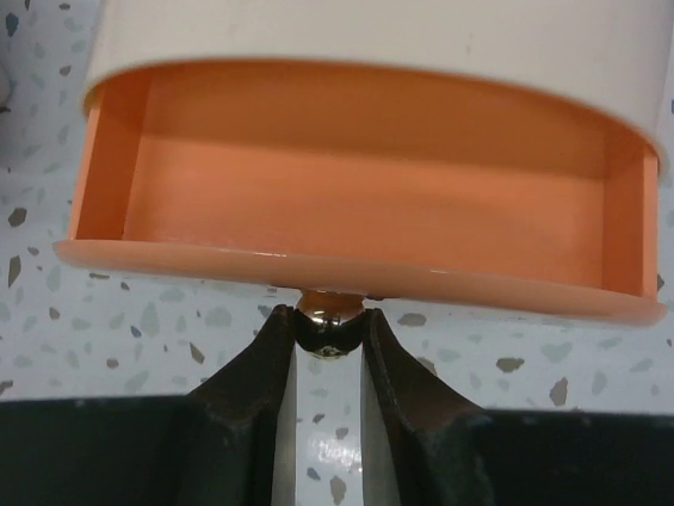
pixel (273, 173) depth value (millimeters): 183
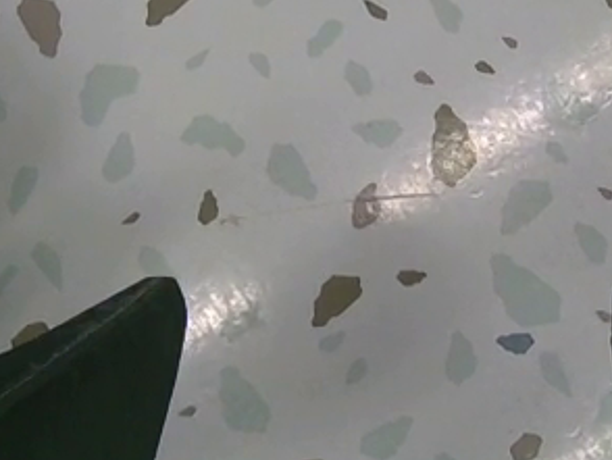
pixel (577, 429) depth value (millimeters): 245
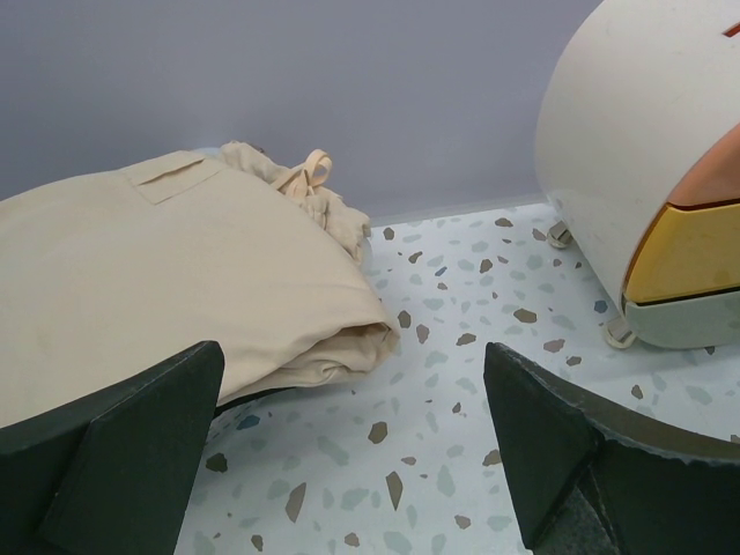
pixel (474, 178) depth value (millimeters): 532
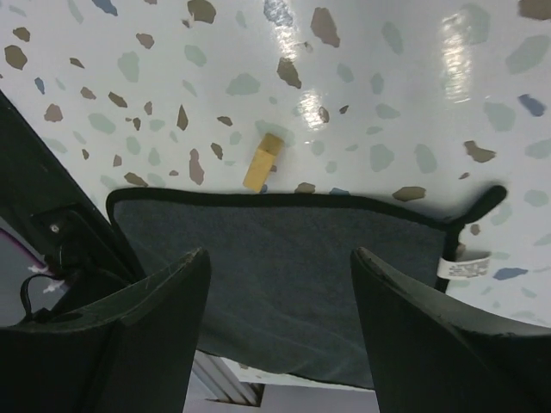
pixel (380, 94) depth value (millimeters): 189
